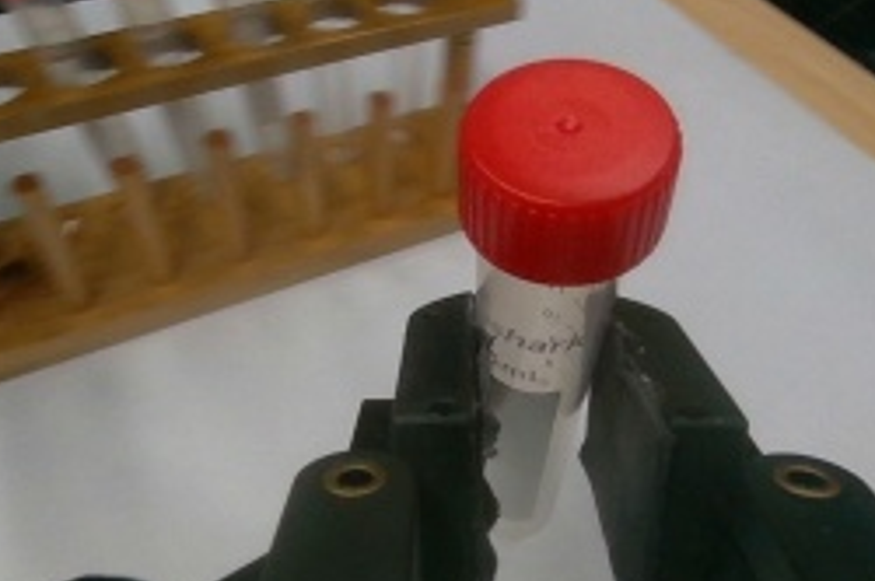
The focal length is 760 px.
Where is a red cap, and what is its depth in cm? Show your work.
Position in the image: (572, 148)
Endpoints: (570, 61), (570, 285)
Apparent span = 285 − 61 = 224 px
Actual span ≈ 1.9 cm
Depth = focal length × actual span ÷ apparent span = 760 × 1.9 ÷ 224 = 6.4 cm
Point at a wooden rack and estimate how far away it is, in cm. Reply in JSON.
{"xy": [71, 278], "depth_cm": 26.6}
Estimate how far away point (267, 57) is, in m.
0.27
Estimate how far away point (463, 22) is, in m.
0.30
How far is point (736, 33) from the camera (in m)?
0.50
